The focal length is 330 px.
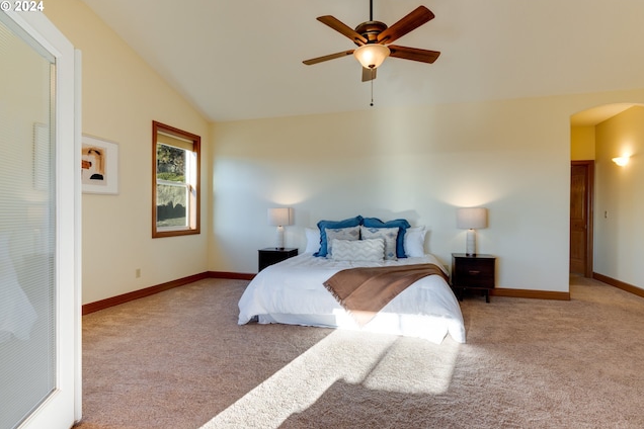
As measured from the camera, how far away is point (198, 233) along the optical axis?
17.6 feet

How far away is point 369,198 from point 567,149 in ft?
8.58

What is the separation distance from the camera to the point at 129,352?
260 cm

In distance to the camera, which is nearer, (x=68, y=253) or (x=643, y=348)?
(x=68, y=253)

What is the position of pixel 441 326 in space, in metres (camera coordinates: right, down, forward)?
(1.03, 0.96, 2.80)

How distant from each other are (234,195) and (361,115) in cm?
245

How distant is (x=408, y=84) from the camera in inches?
169

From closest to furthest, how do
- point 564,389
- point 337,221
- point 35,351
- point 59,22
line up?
point 35,351 → point 564,389 → point 59,22 → point 337,221

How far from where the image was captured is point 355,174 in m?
4.94

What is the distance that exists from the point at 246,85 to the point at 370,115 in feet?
6.04

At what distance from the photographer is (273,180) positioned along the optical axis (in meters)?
5.29

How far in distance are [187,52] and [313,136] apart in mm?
2033

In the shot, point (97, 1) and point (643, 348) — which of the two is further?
point (97, 1)

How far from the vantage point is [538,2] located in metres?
3.02

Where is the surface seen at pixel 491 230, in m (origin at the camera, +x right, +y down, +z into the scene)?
(2.31, 0.21, 4.43)

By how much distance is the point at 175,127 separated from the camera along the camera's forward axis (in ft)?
15.9

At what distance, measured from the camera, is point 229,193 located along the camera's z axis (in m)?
5.51

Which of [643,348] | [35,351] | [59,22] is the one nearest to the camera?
[35,351]

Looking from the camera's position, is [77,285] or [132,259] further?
[132,259]

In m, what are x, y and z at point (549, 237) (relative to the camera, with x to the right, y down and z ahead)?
(2.97, 0.30, 4.26)

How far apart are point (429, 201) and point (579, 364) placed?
8.58ft

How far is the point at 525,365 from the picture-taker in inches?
93.1

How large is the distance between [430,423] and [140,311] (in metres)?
3.27
